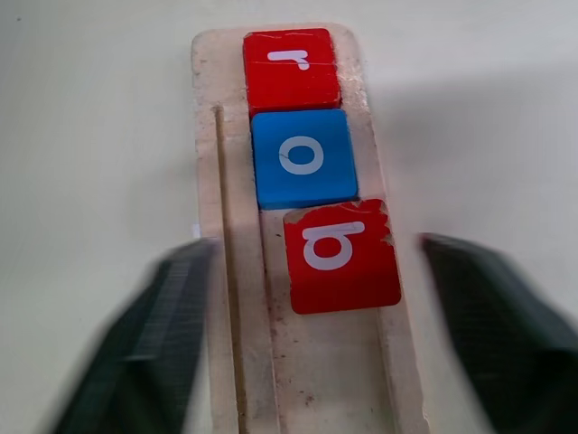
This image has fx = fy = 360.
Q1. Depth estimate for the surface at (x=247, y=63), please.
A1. 125 mm.

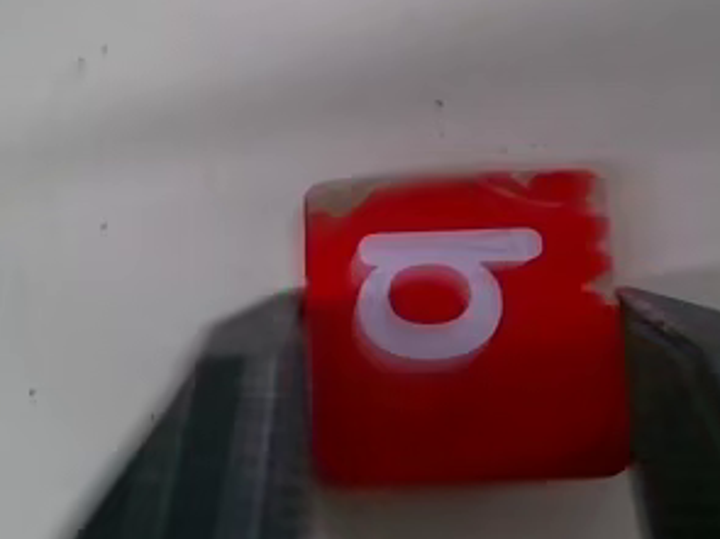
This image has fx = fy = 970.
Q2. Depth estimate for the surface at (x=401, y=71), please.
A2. 112 mm.

